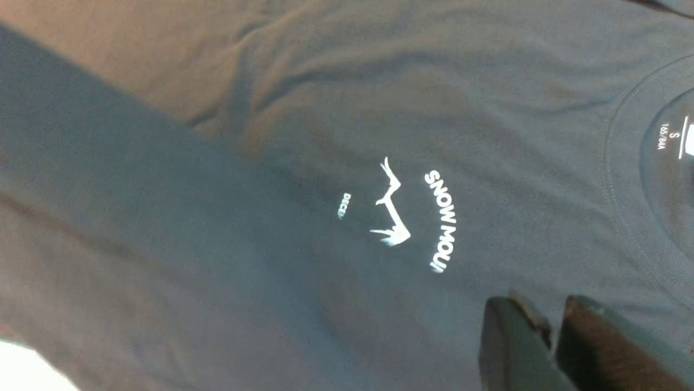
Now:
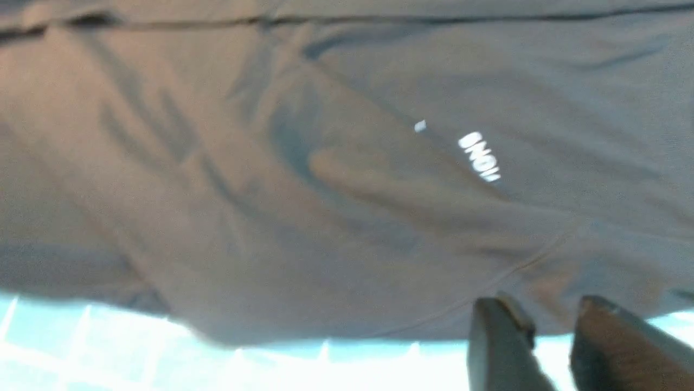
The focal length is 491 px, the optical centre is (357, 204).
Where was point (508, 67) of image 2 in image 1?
[469, 110]
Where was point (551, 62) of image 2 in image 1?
[509, 107]
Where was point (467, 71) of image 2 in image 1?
[430, 112]
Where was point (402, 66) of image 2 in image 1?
[370, 105]
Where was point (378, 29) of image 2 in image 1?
[349, 69]
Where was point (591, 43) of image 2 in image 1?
[545, 91]
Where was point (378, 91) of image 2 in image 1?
[347, 127]
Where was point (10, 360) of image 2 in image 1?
out of view
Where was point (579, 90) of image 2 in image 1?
[533, 134]
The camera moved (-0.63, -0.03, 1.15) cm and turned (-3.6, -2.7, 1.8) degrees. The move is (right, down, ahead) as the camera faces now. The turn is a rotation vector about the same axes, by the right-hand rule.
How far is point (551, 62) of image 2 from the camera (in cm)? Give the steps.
Match in image 1: (509, 107)
Lens distortion: small
Without the rotation = (509, 107) rotated by (3.6, 2.7, -1.8) degrees = (534, 67)
Disparity in x = 534 - 551 = -17 px
Pixels from centre = 534 - 357 = 177 px
Depth = (focal length * move right - pixels from centre * move ahead) / disparity = (491 * (-0.63) - 177 * 1.15) / (-17) = (-309.33 - 203.55) / (-17) = -512.88 / (-17) = 30.2 cm
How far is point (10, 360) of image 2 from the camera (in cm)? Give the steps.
Match in image 1: out of view, so can't triangulate
Depth: about 28.2 cm
